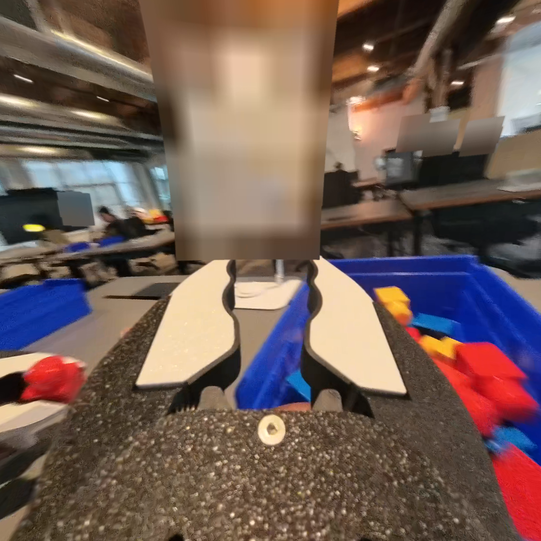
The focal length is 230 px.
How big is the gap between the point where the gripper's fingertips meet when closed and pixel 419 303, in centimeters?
31.2

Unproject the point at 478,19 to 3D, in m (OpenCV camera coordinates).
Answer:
(3.023, -3.654, 3.301)

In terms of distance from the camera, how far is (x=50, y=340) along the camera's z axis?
53.6 centimetres

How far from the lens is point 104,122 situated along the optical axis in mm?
4715

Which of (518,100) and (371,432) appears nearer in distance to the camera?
(371,432)

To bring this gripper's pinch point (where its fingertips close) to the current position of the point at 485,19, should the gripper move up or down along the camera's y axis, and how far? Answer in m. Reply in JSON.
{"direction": "up", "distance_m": 3.471}

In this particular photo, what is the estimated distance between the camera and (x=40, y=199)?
476.2 cm

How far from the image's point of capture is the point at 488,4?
2.922 metres

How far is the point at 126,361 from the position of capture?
66mm

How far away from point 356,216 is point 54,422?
1.714 metres

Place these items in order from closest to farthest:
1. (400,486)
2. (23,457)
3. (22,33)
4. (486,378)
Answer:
(400,486) < (486,378) < (23,457) < (22,33)

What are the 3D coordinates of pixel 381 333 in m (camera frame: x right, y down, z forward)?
(0.037, 0.021, 0.076)

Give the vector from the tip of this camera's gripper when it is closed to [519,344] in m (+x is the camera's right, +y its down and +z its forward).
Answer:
(0.217, 0.075, 0.055)

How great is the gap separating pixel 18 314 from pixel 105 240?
325.1 cm

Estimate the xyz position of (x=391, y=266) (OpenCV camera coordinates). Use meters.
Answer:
(0.187, -0.005, 0.350)

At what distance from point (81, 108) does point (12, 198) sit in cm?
221.9

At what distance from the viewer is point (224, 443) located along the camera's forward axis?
4.6 centimetres

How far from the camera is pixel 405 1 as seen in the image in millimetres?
3390

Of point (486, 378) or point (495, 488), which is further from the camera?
point (486, 378)

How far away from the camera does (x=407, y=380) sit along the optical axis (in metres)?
0.062

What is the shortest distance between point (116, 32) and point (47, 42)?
5.483ft

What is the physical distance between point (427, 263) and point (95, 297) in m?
0.936

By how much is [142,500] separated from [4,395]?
330mm

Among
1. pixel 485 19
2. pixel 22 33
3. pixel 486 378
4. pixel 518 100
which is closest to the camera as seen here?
pixel 486 378

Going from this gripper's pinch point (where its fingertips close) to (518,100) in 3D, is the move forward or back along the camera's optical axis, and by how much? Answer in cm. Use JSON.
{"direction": "forward", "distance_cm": 482.8}

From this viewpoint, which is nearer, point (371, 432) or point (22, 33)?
point (371, 432)

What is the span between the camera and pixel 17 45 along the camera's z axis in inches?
78.86
